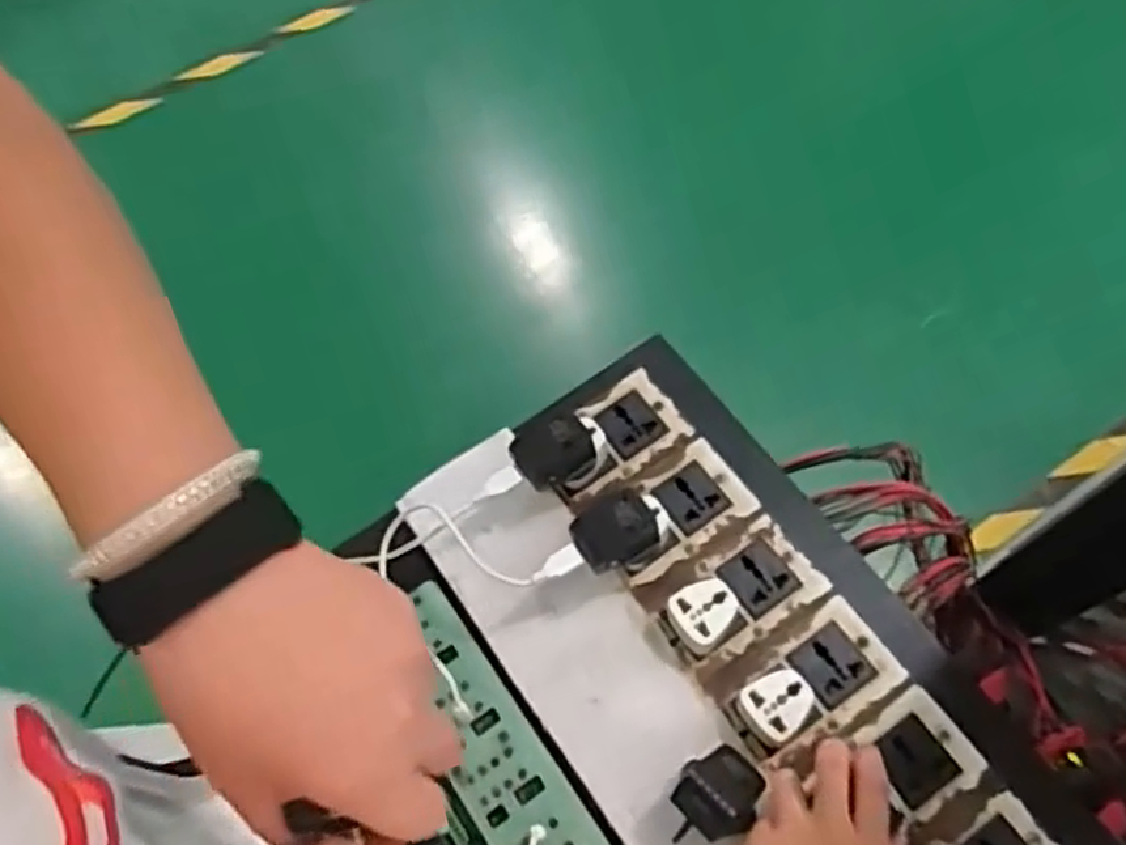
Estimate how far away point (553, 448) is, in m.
0.580
